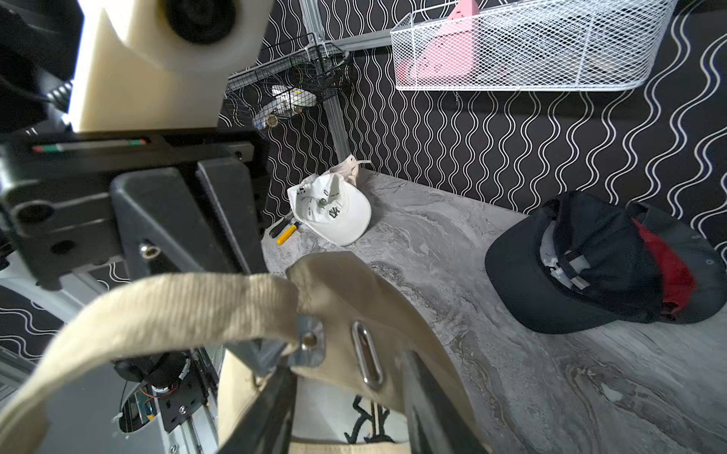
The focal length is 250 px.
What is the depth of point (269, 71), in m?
0.738
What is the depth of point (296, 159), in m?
0.924
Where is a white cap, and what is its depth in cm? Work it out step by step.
Location: (329, 205)
Endpoints: (300, 184), (365, 230)
Size in the image = sqrt((365 - 300)^2 + (230 - 184)^2) = 80 px
Real size: about 24.0 cm
Distance from the camera = focal length * real size / size in the image = 250 * 24.0 / 80 = 75.0 cm
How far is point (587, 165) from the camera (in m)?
0.511
